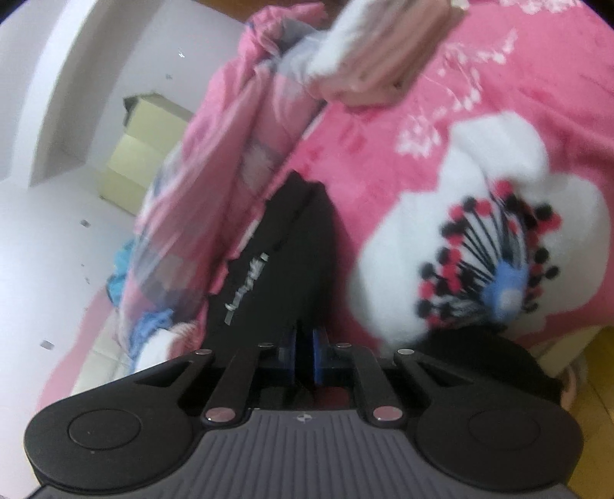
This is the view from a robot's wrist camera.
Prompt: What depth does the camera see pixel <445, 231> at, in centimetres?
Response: Approximately 16.2 centimetres.

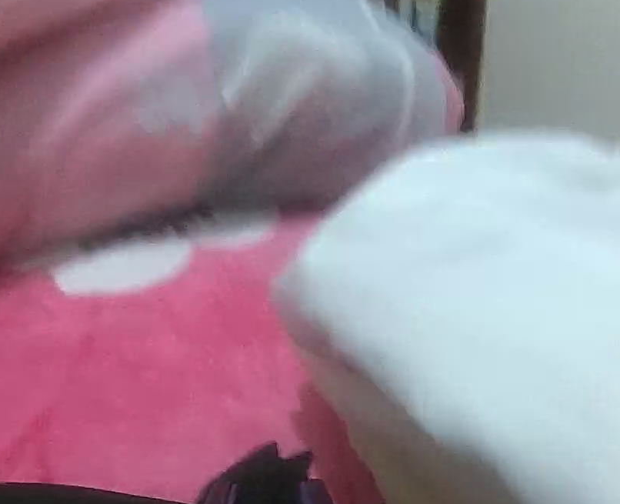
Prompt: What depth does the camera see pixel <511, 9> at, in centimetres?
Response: Approximately 141.5 centimetres.

